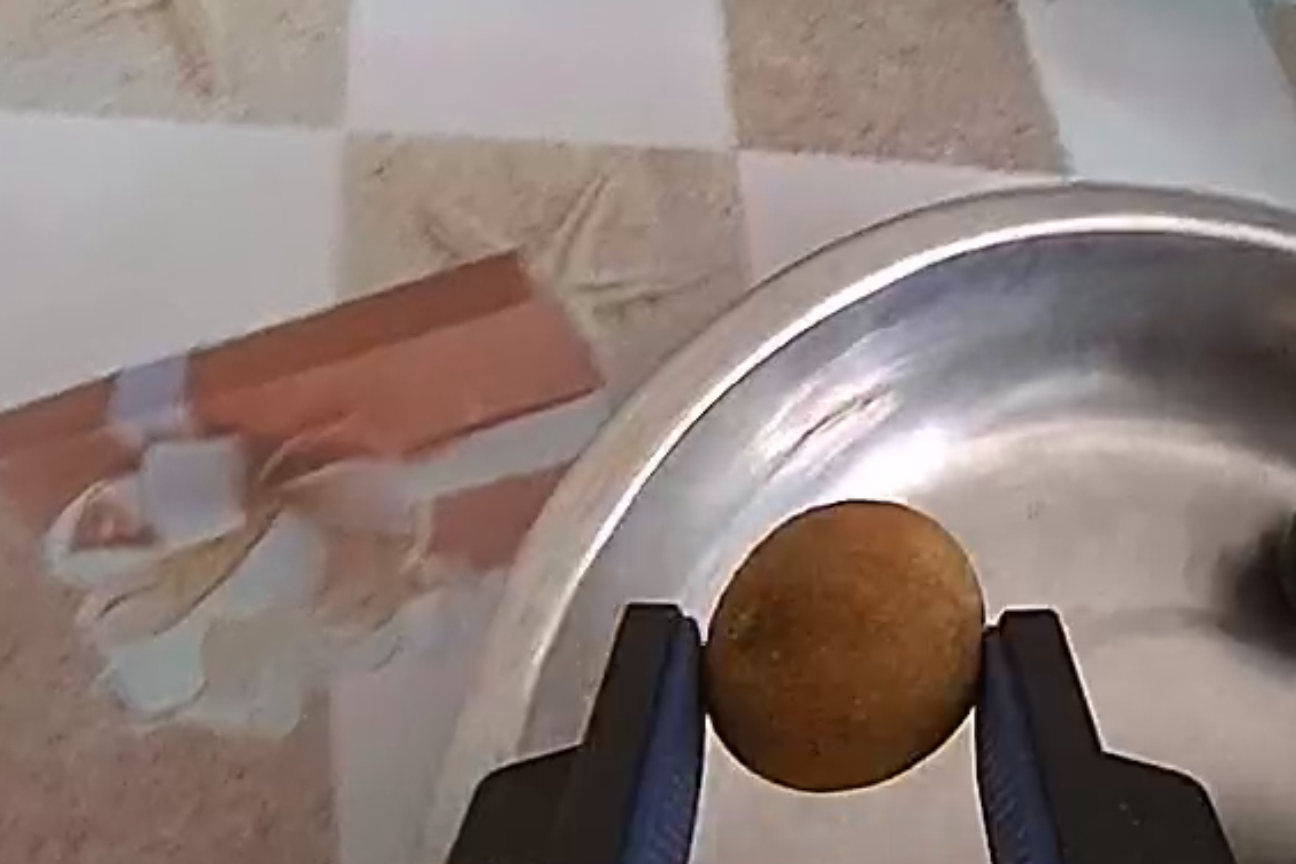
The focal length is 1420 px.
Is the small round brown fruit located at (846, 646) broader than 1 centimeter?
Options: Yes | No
Yes
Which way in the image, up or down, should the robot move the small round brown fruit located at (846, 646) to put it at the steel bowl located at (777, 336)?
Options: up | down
up
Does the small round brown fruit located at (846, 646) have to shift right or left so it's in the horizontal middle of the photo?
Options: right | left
left
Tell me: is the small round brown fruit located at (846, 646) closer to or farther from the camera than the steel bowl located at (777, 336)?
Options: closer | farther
closer
